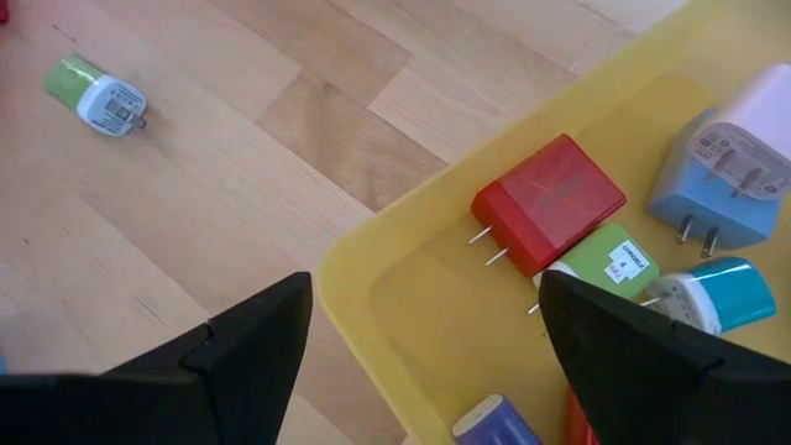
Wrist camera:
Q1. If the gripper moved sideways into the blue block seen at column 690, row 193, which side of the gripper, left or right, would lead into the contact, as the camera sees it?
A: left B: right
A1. B: right

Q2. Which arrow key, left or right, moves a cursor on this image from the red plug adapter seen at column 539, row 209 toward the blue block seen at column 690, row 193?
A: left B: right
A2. B: right

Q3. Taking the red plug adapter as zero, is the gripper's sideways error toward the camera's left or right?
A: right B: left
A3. B: left

